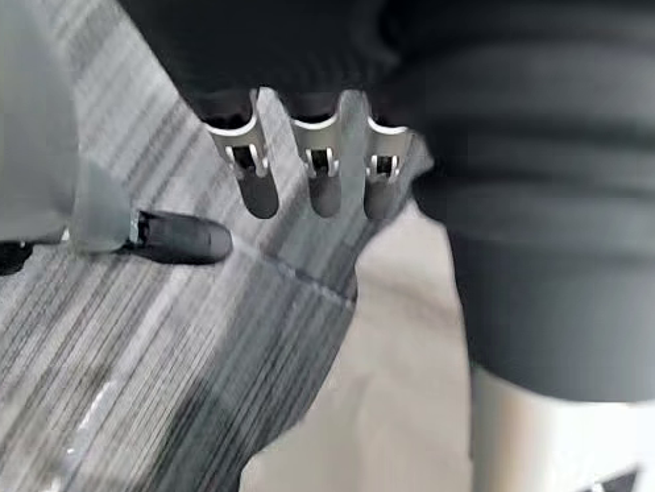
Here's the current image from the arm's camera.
Input: Find how much deeper pixel column 175, row 463 is than pixel column 481, row 433 in this image. [mm] Tell me briefly.
Output: 443 millimeters more distance.
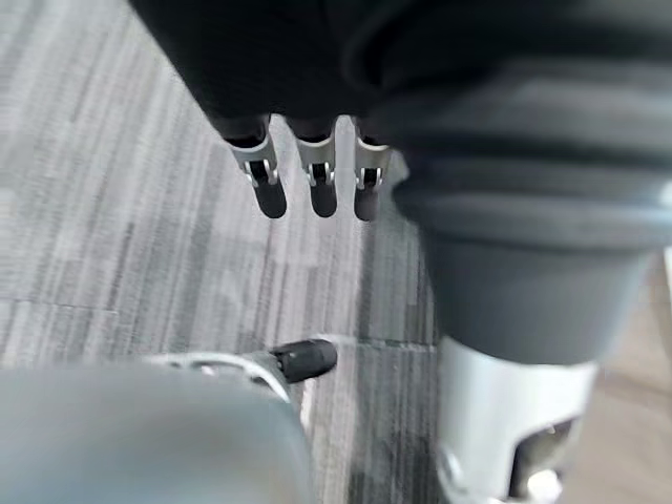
Input: Find how much deeper pixel column 250, row 231 is than pixel column 517, row 410 in this image. [mm] Tell me briefly.
Output: 500 millimeters more distance.
